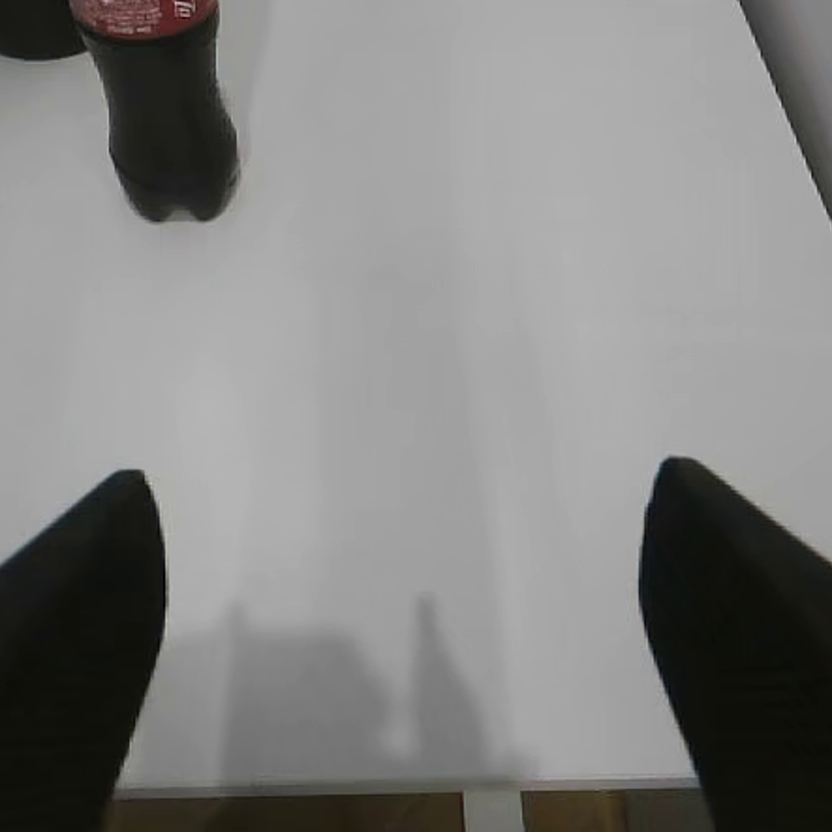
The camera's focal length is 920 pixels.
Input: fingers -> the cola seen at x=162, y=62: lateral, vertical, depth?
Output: Left: 9.7 centimeters / up: 2.2 centimeters / forward: 30.0 centimeters
